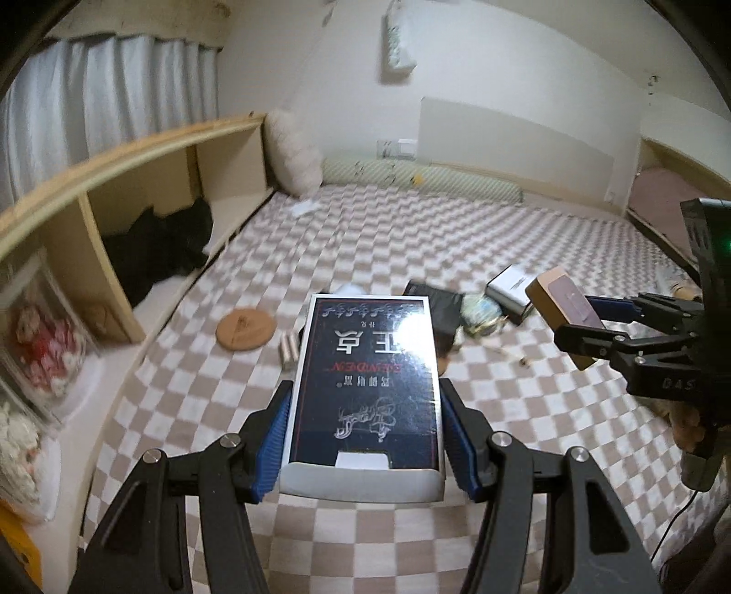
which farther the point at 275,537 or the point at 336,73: the point at 336,73
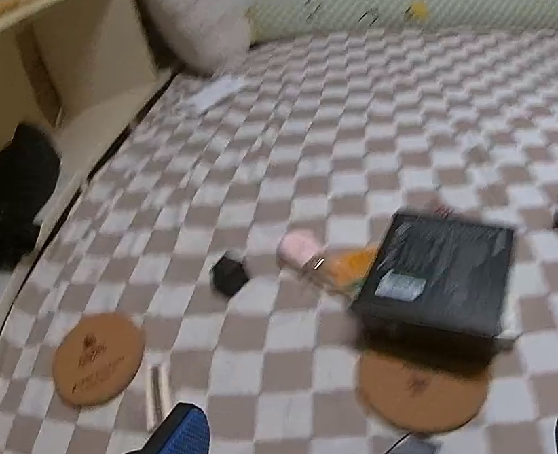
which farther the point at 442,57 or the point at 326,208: the point at 442,57
